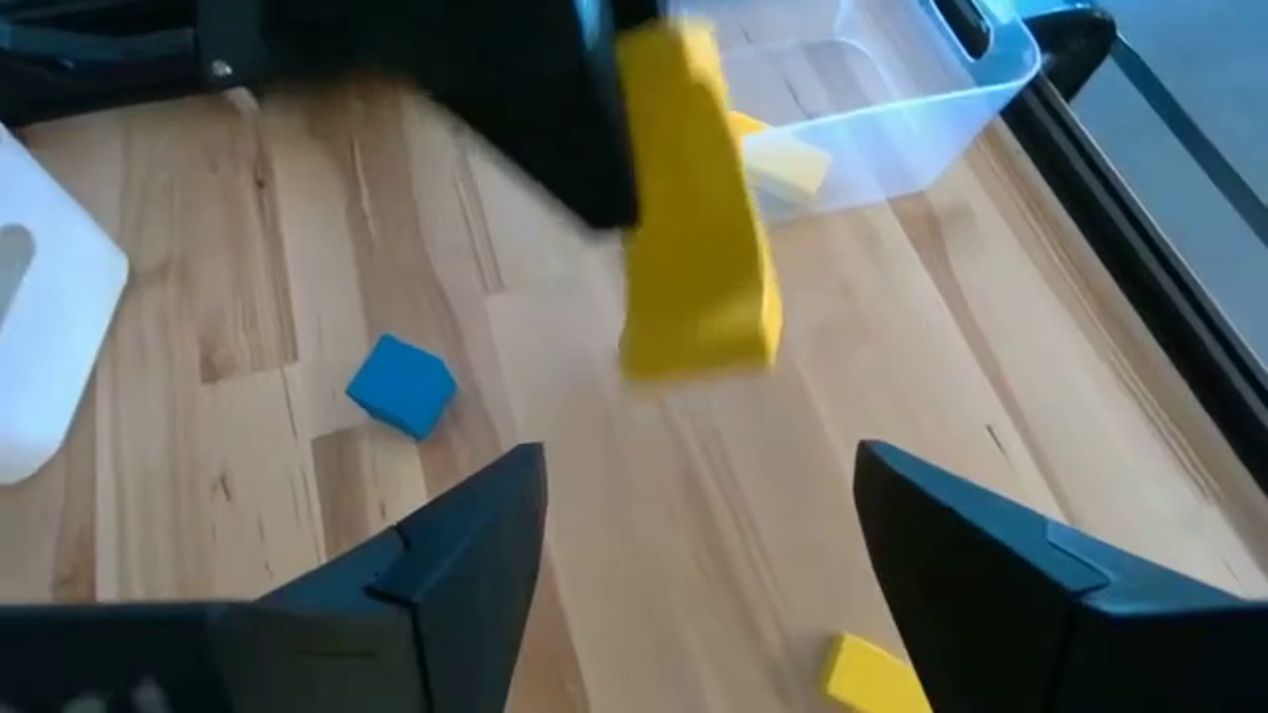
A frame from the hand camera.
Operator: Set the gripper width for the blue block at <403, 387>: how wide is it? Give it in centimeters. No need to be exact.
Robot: Close to 4 centimeters.
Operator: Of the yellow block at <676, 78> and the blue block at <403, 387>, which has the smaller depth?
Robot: The nearer one is the yellow block.
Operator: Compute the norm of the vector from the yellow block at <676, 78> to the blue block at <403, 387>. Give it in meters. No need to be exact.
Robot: Roughly 0.19 meters.
